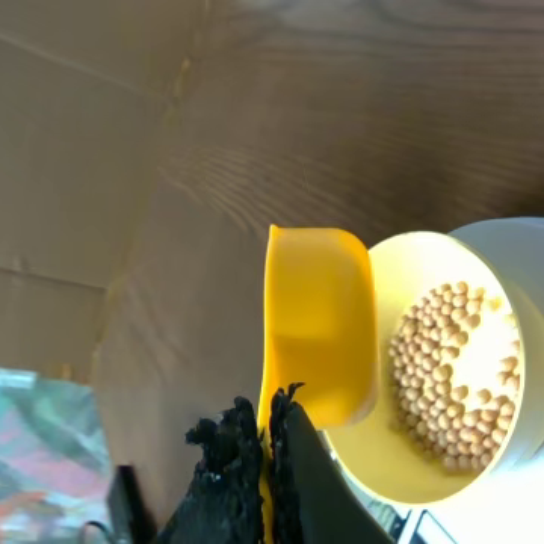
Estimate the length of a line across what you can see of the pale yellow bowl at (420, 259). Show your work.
Physical span ≈ 10.9 cm
Opposite edges: (421, 505), (479, 258)
Apparent span = √((479 − 421)² + (505 − 258)²) = 254 px
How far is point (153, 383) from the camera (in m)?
0.698
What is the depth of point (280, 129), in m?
0.540
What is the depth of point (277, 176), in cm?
52.3
